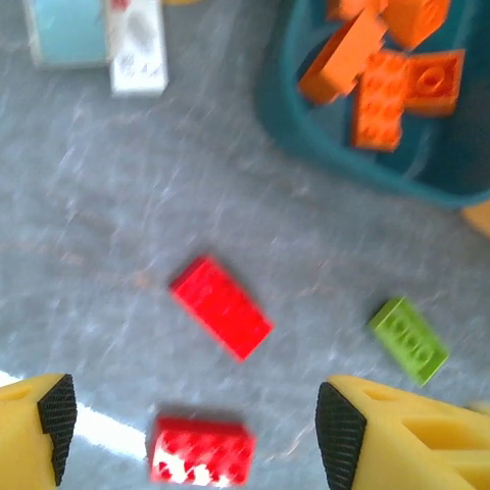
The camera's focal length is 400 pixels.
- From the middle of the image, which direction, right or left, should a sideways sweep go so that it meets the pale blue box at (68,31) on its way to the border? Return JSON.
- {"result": "left"}
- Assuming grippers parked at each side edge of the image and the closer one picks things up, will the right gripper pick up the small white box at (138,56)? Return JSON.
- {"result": "no"}
